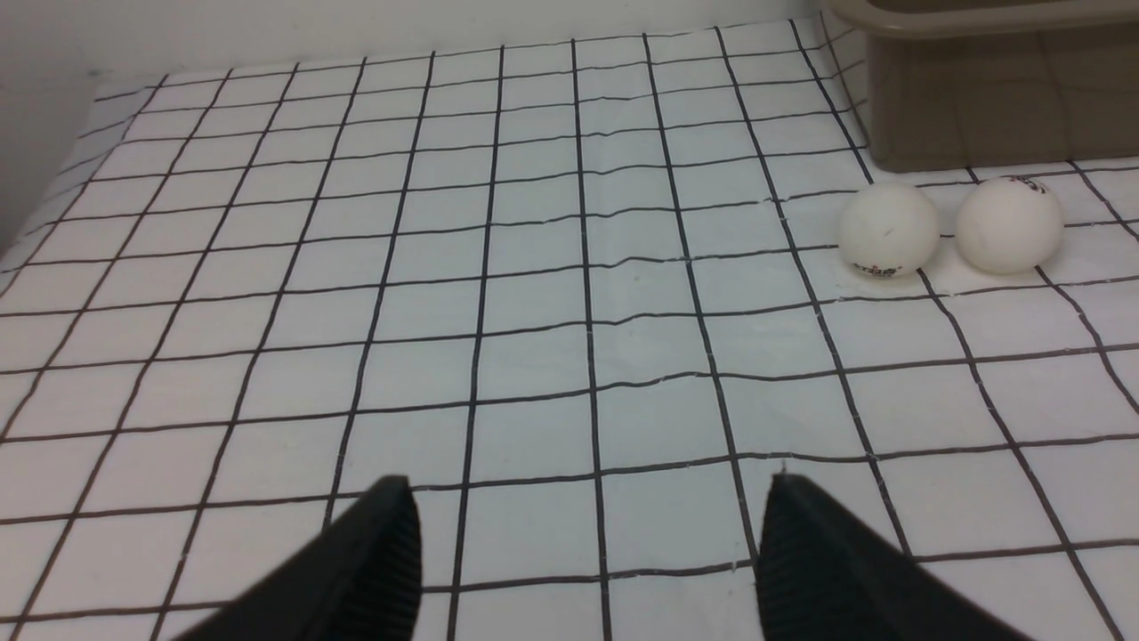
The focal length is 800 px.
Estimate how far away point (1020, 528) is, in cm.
25.4
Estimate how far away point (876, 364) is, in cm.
31.0
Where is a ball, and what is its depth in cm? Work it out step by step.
Location: (1010, 215)
Edges: (1009, 176), (1009, 273)
Span in the image = 273 − 176 = 97 px
True span ≈ 3.9 cm
Depth = focal length × true span / span in the image = 800 × 3.9 / 97 = 32.2 cm
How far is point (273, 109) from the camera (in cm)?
51.2
